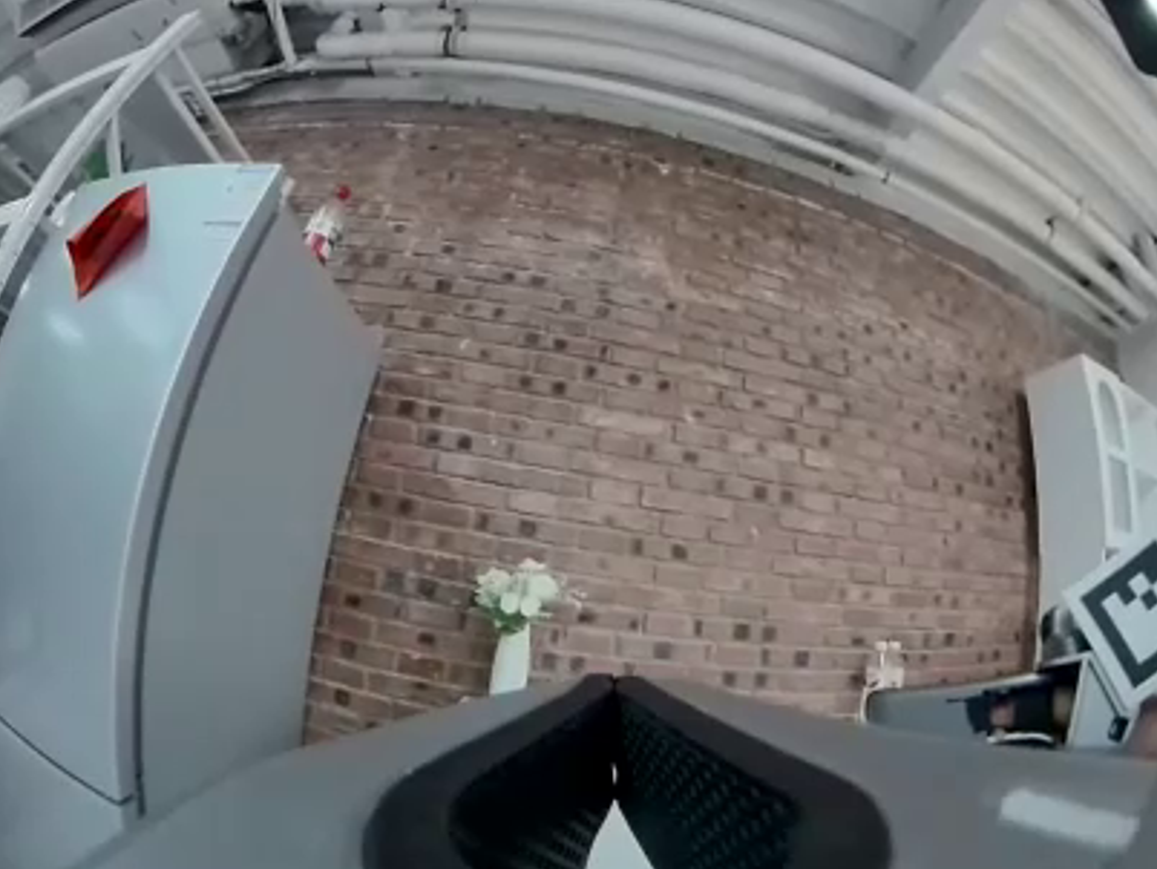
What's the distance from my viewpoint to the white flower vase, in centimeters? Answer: 84.9
